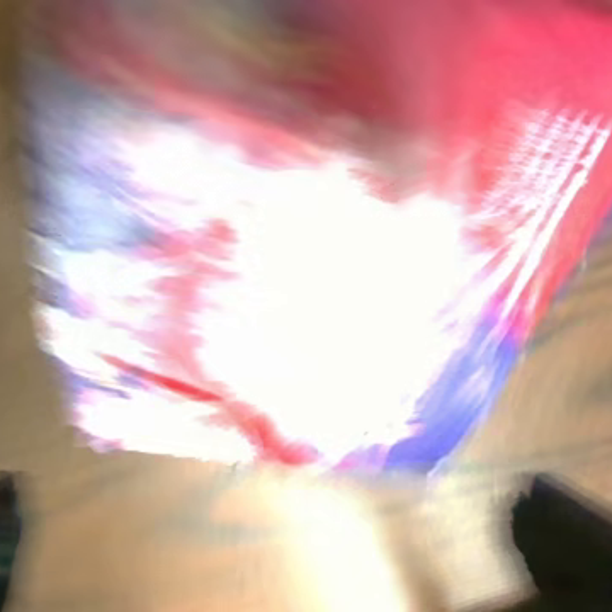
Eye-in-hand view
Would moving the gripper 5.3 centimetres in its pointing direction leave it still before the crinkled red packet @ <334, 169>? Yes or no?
No.

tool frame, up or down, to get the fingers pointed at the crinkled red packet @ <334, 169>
up

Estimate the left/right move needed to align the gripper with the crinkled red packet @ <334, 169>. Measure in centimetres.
right: 1.4

